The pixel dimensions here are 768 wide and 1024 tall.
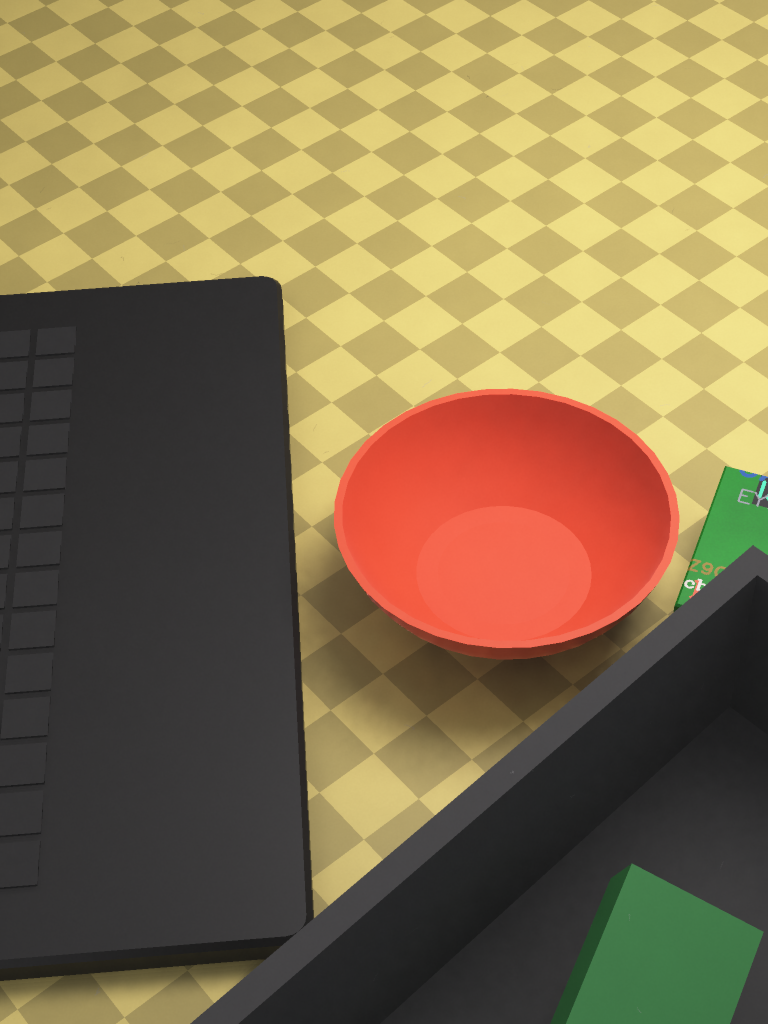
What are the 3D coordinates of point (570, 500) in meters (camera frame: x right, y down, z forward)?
(0.071, -0.004, 0.642)

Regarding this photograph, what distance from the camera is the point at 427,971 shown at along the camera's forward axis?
0.52 m

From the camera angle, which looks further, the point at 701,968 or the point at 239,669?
the point at 239,669

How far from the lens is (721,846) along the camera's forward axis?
55.0cm

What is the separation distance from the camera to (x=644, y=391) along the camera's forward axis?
2.274ft

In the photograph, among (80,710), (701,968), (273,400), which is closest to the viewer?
(701,968)

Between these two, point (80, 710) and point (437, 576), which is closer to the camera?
point (80, 710)

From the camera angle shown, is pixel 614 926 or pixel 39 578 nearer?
pixel 614 926

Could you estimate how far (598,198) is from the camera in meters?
0.78

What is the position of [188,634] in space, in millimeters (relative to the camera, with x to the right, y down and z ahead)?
(-70, 44, 603)

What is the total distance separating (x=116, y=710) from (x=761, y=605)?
220 mm

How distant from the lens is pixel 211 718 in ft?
1.90

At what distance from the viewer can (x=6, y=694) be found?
58.8 cm

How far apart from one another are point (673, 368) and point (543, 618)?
0.15 m

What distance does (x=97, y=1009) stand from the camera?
52.3 cm

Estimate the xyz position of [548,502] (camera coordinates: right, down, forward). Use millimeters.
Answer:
(63, -4, 645)

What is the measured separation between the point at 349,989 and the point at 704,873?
0.13 m

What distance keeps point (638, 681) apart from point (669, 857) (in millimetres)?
74

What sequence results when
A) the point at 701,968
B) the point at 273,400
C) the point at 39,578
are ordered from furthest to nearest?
the point at 273,400, the point at 39,578, the point at 701,968

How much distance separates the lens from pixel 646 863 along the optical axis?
0.55 metres

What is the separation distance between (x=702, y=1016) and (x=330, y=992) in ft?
0.34

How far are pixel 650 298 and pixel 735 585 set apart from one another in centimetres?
23.2

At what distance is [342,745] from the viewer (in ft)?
1.92
